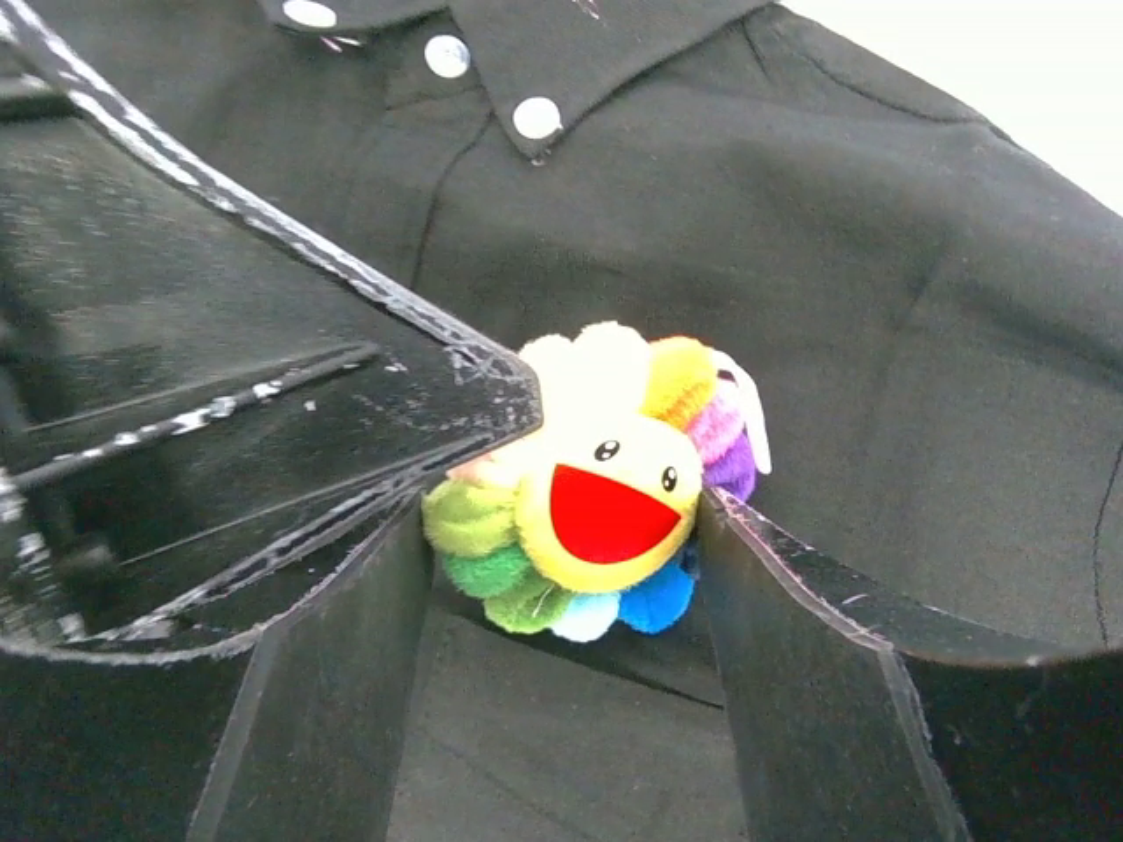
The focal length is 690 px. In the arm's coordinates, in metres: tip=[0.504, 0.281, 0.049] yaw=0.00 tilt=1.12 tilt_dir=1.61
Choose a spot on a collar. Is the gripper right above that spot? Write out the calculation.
Collar: pixel (564, 53)
Where the gripper would land: (564, 503)
Error right in the picture ≈ -0.001 m
Error up in the picture ≈ 0.123 m
Picture right, in the arm's axes = (cos(yaw), sin(yaw)) = (cos(0.00), sin(0.00)) = (1.000, 0.000)
Picture up, in the arm's axes = (-sin(yaw), cos(yaw)) = (0.000, 1.000)
Move = error right * picture right + error up * picture up = -0.001 * (1.000, 0.000) + 0.123 * (0.000, 1.000) = (-0.001, 0.123) m
Goal = tip + move = (0.504, 0.281) + (-0.001, 0.123) = (0.503, 0.404) m
Distance to move = sqrt((-0.001)^2 + 0.123^2) = 0.123 m
Lined up (within 0.02 m)? 0.123 >= 0.02, so no
